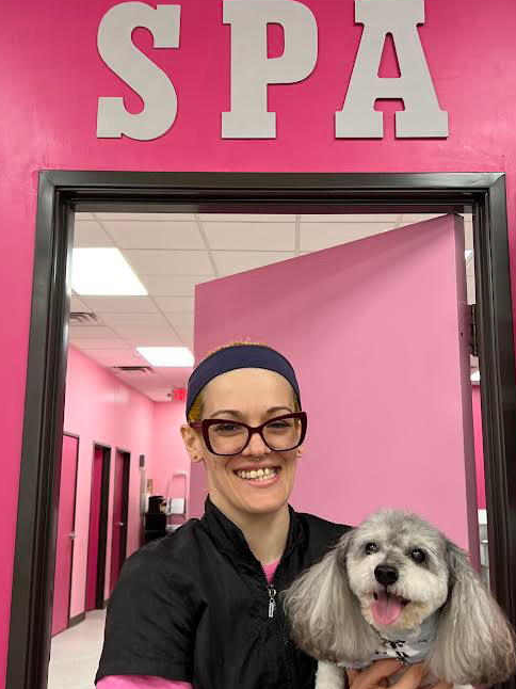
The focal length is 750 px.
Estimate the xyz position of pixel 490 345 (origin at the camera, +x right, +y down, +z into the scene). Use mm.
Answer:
(581, 1, 1844)

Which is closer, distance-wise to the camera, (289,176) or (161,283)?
(289,176)

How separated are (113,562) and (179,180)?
886 cm

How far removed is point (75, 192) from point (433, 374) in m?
1.10

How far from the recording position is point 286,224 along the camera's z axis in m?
4.69

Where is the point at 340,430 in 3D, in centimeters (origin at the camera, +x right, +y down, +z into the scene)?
(26, 27, 236)

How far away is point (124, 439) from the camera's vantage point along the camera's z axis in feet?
33.8

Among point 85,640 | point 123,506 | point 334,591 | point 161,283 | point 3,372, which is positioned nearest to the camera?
point 334,591

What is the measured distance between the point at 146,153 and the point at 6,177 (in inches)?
14.3

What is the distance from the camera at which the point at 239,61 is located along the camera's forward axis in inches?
77.8

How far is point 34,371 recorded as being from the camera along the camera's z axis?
6.08 ft

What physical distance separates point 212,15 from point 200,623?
156cm

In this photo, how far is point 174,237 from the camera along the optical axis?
5.01m

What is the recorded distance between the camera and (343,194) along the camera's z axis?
1902 millimetres

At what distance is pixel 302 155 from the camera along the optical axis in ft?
6.37

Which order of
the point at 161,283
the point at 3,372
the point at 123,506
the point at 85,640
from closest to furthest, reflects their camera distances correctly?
the point at 3,372 → the point at 161,283 → the point at 85,640 → the point at 123,506

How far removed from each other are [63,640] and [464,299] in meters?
6.71

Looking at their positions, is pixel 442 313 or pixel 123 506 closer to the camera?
pixel 442 313

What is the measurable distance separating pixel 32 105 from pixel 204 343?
103 centimetres

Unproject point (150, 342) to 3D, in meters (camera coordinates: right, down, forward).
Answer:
(-1.14, -0.02, 8.05)

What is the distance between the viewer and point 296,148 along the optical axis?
195cm

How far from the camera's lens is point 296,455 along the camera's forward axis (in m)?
1.33
